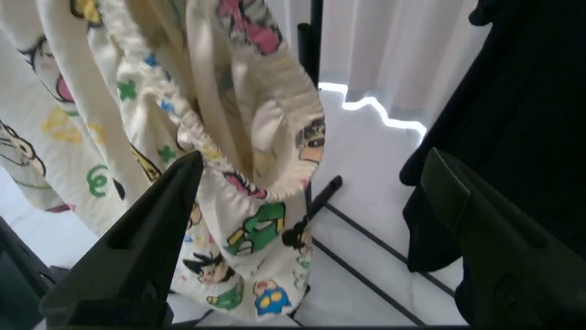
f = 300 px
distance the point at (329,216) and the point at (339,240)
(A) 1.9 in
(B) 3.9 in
(B)

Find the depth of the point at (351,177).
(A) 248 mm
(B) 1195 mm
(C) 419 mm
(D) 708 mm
(B)

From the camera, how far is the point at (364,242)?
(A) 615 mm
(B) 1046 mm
(B)

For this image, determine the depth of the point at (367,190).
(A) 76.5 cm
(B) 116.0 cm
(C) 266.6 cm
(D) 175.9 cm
(B)

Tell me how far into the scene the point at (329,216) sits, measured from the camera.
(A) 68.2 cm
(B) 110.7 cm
(B)

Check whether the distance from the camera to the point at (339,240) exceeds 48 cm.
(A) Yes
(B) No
(A)

